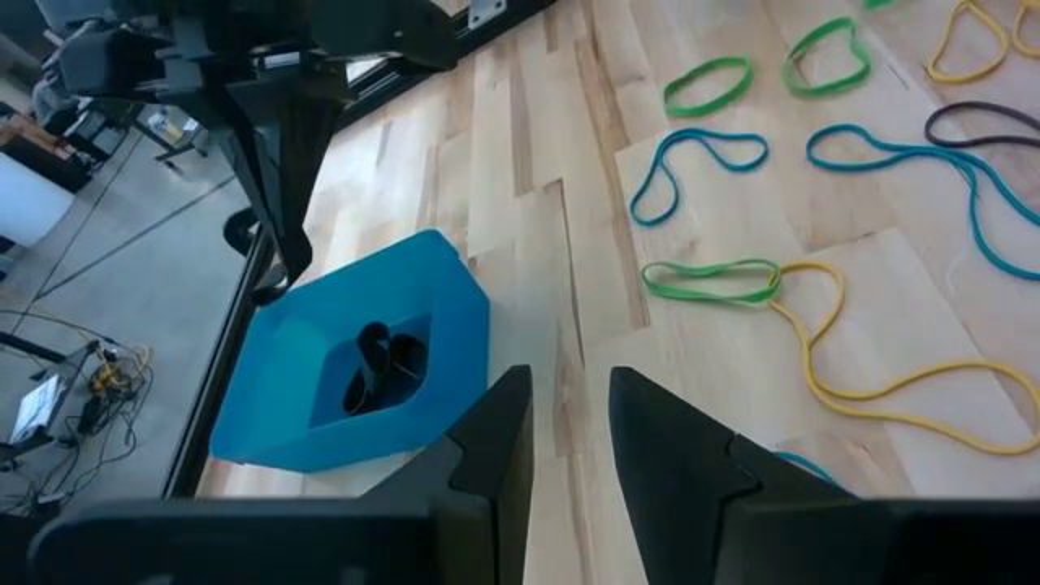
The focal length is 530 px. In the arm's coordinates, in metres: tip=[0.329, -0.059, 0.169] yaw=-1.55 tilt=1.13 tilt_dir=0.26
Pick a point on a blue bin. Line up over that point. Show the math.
Blue bin: at (398, 277)
Spot straight below the gripper: (726, 574)
Error right in the picture ≈ -0.169 m
Error up in the picture ≈ 0.202 m
Picture right, in the arm's axes = (cos(yaw), sin(yaw)) = (cos(-1.55), sin(-1.55)) = (0.021, -1.000)
Picture up, in the arm's axes = (-sin(yaw), cos(yaw)) = (1.000, 0.021)
Move = error right × picture right + error up × picture up = -0.169 × (0.021, -1.000) + 0.202 × (1.000, 0.021) = (0.198, 0.173) m
New position = tip + move = (0.329, -0.059) + (0.198, 0.173) = (0.527, 0.114) m
Length of the move = √(0.198² + 0.173²) = 0.263 m
Lined up before moving (within 0.02 m)? 0.263 ≥ 0.02, so no
